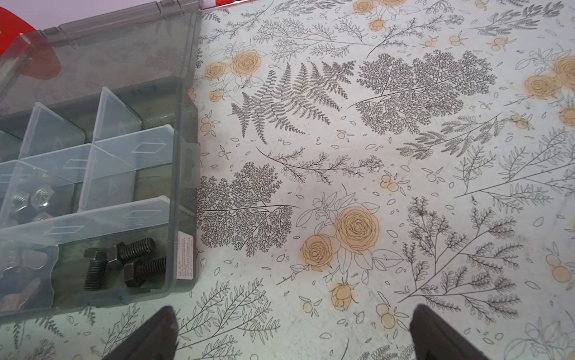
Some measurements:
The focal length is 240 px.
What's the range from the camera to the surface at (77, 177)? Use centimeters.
around 27.0 centimeters
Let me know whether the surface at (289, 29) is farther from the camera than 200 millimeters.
yes
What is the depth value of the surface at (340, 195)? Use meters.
around 0.232 meters
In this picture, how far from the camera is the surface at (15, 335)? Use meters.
around 0.229 meters
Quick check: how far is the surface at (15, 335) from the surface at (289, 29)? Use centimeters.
around 42.3 centimeters
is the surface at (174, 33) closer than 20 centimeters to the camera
no
